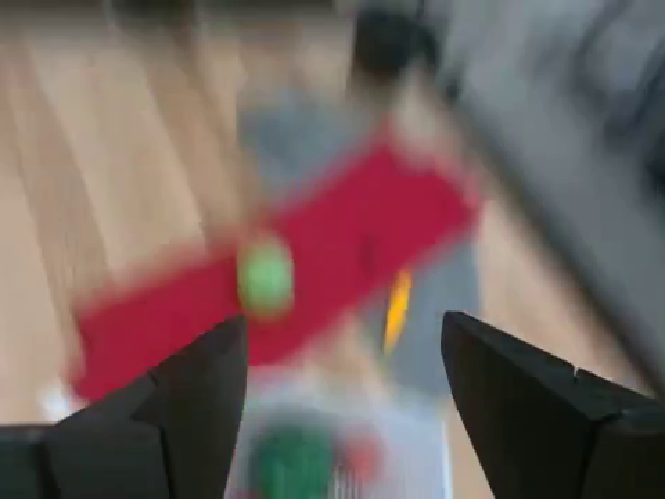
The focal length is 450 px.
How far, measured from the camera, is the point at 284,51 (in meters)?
0.515

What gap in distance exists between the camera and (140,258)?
345mm

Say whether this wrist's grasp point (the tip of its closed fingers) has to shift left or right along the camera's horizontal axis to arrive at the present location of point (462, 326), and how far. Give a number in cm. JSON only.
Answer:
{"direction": "right", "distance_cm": 2.4}

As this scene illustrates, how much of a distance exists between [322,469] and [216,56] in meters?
0.410

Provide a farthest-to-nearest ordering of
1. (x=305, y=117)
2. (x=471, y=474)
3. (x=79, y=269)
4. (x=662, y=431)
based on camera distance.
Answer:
(x=305, y=117) → (x=471, y=474) → (x=79, y=269) → (x=662, y=431)

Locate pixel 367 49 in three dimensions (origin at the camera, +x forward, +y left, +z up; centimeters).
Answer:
(51.8, -4.0, 22.9)

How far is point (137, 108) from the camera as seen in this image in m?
0.406

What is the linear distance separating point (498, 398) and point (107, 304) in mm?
306

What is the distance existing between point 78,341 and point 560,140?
0.581m

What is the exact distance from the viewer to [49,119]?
0.368 meters

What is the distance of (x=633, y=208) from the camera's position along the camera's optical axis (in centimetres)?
56.2

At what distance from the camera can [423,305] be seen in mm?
428

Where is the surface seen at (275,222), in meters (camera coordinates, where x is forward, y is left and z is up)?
(0.402, 0.052, 0.024)

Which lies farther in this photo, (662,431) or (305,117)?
(305,117)

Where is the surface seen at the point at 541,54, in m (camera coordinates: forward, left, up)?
(0.594, -0.267, 0.250)

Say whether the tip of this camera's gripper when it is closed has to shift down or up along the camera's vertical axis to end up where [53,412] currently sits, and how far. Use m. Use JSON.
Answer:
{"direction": "down", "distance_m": 0.087}

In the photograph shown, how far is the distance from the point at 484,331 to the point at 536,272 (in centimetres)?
45.7

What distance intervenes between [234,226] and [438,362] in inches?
8.54

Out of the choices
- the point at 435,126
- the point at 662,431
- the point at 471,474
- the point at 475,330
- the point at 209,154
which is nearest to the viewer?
the point at 662,431

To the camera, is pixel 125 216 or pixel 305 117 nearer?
pixel 125 216

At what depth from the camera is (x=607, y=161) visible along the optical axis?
0.576 m

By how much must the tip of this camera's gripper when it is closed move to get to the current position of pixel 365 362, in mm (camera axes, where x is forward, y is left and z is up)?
(272, -23, -76)

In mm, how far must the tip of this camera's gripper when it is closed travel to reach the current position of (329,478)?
234

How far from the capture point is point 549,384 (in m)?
0.070

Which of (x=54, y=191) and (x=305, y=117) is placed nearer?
(x=54, y=191)

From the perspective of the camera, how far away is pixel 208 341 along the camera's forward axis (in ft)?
0.285

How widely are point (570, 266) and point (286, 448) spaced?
40.0cm
